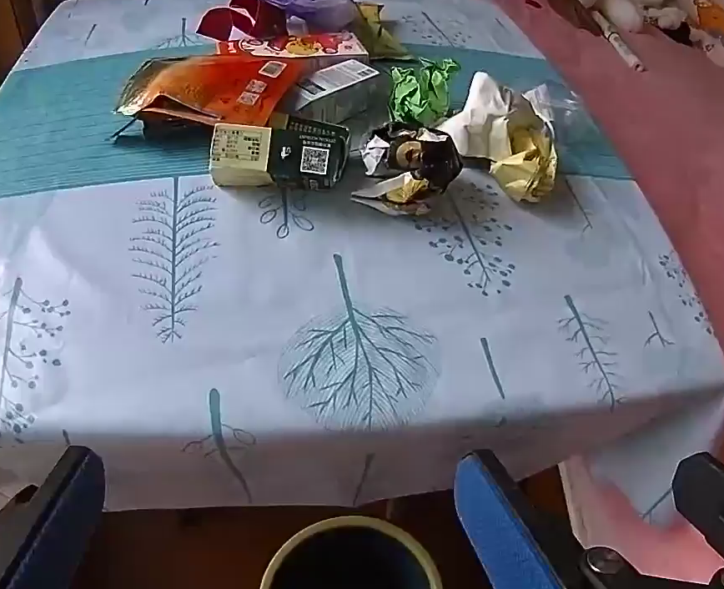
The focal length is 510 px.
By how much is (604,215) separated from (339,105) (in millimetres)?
268

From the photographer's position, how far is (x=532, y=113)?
1.406 ft

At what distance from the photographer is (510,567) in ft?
0.30

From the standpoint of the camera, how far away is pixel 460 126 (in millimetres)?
423

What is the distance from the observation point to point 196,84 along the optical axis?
38.3 cm

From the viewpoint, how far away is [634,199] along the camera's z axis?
468 millimetres

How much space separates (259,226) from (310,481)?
0.19m

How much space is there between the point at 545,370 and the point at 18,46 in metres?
1.12

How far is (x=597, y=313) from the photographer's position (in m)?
0.38

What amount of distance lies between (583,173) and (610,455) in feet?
0.91

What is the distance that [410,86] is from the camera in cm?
45.3

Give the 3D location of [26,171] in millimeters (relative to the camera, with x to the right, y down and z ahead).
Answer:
(-287, -113, 368)

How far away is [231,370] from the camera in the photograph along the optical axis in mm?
303

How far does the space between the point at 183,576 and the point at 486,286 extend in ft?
2.22

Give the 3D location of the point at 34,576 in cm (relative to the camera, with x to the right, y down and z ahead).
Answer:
(-5.4, 5.0, 6.6)

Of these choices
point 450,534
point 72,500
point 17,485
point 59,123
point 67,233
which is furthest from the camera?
point 450,534

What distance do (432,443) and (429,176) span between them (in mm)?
189

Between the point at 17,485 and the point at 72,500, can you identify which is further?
the point at 17,485

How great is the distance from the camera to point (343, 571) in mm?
721

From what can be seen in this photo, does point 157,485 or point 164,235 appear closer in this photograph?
point 157,485

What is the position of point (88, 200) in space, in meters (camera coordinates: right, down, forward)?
(-0.214, -0.077, 0.361)

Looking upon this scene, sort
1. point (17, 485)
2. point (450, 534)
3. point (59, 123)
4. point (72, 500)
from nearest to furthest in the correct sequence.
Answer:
point (72, 500), point (17, 485), point (59, 123), point (450, 534)

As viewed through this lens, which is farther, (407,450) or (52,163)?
(52,163)
